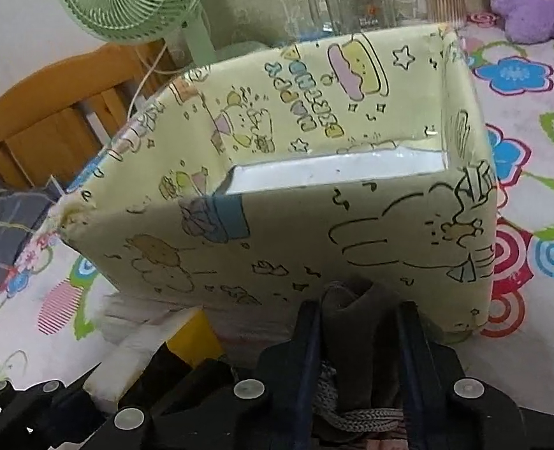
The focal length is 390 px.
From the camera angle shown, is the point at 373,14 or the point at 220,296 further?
the point at 373,14

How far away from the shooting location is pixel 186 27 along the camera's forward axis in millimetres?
495

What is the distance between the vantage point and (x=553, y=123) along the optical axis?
0.244 m

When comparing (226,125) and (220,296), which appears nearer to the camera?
(220,296)

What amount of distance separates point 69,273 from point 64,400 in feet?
0.839

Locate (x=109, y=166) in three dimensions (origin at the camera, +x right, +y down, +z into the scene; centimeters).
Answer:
(-9.7, -3.2, 20.9)

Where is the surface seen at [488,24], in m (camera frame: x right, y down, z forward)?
(0.273, -0.275, 0.423)

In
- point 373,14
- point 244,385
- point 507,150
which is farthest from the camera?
point 373,14

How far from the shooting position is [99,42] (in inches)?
26.81

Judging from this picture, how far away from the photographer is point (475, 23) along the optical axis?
0.434m

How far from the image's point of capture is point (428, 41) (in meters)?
0.206

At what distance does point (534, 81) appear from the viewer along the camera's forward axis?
0.959 ft

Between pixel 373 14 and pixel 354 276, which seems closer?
pixel 354 276

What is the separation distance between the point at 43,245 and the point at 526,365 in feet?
1.473

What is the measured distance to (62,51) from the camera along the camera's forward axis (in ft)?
2.350

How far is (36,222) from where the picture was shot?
0.859 m

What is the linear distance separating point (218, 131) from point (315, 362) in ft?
0.772

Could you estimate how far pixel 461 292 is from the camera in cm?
13.9

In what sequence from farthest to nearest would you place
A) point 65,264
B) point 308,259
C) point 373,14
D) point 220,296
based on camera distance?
1. point 373,14
2. point 65,264
3. point 220,296
4. point 308,259

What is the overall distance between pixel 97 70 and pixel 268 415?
0.799 m

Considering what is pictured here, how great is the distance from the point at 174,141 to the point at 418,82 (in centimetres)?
16.5

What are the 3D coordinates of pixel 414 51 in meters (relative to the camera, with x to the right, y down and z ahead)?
(0.081, -0.107, 0.212)
